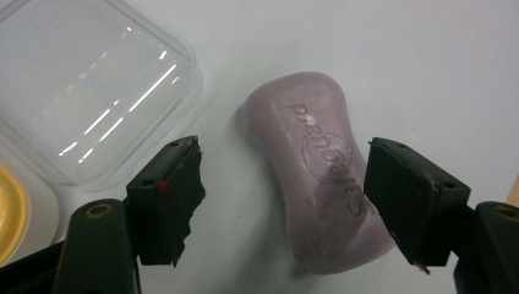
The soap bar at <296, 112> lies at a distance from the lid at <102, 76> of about 11.9 cm.
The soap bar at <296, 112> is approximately 3.7 cm in width.
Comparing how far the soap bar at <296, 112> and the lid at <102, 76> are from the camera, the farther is the lid.
